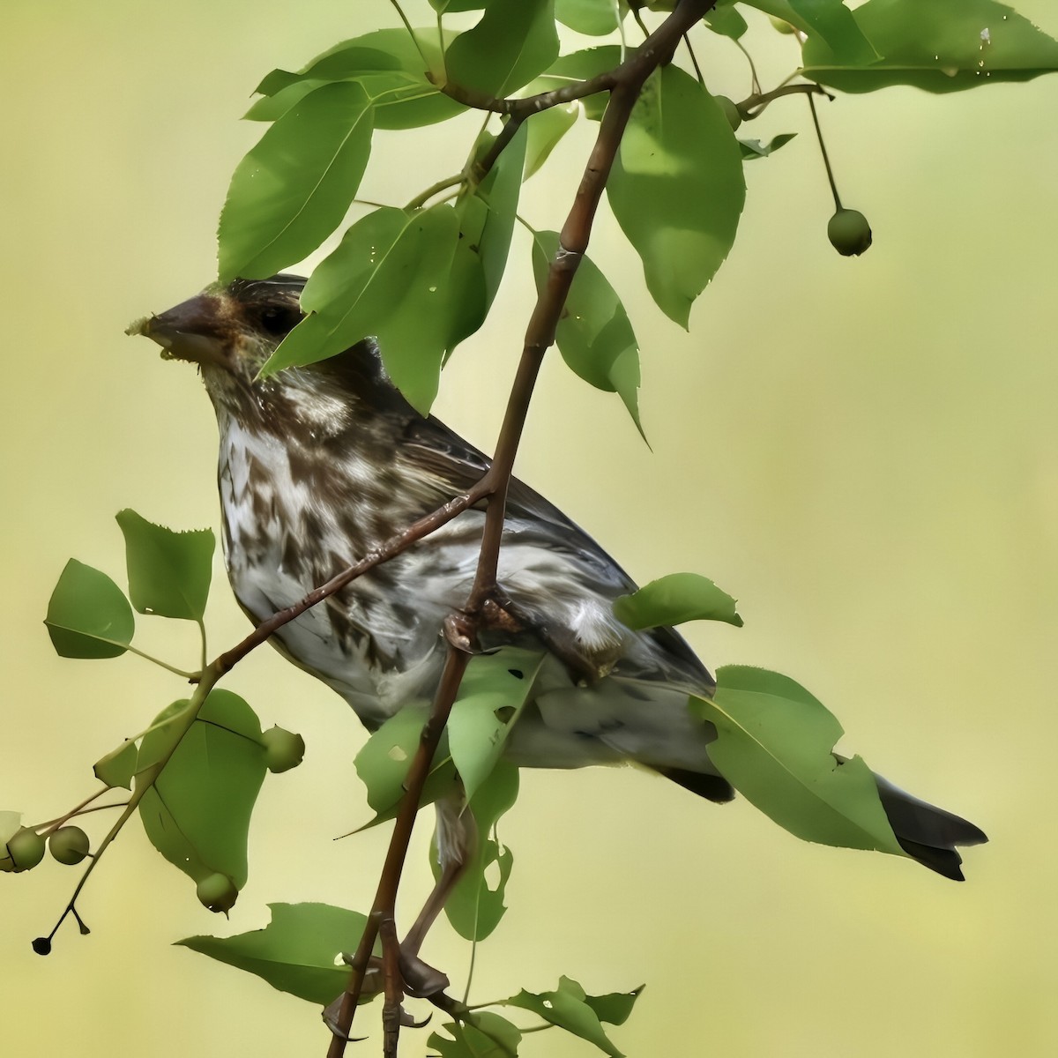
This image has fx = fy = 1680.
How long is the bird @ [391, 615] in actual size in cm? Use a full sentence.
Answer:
The true length of the bird @ [391, 615], not its pixel size, is 14.5 cm.
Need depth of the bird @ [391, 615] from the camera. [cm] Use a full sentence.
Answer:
The camera sees the bird @ [391, 615] at a depth of 23.8 cm.
